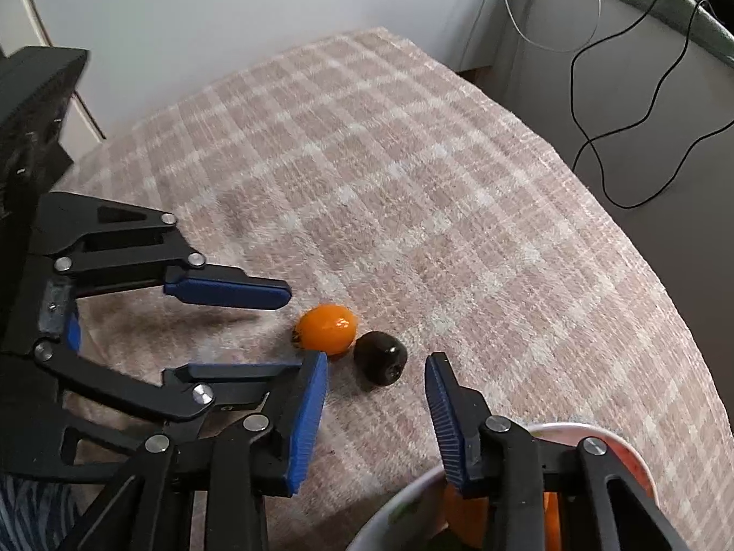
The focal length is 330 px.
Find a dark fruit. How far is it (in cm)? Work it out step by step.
Location: (380, 355)
Edges: (355, 345), (403, 369)
Apparent size = √((403 - 355)² + (369 - 345)²) = 54 px
Physical size ≈ 2.5 cm
Distance from the camera = focal length · physical size / apparent size = 330 · 2.5 / 54 = 15.3 cm
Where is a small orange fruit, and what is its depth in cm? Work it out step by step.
Location: (326, 328)
Edges: (299, 320), (355, 336)
Apparent size = √((355 - 299)² + (336 - 320)²) = 58 px
Physical size ≈ 2.7 cm
Distance from the camera = focal length · physical size / apparent size = 330 · 2.7 / 58 = 15.4 cm
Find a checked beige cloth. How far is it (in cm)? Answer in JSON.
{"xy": [347, 169], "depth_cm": 21.4}
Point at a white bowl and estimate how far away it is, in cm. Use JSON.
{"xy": [374, 543], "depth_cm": 9.9}
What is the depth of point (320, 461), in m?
0.139
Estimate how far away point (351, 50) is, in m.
0.283
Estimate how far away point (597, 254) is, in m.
0.196
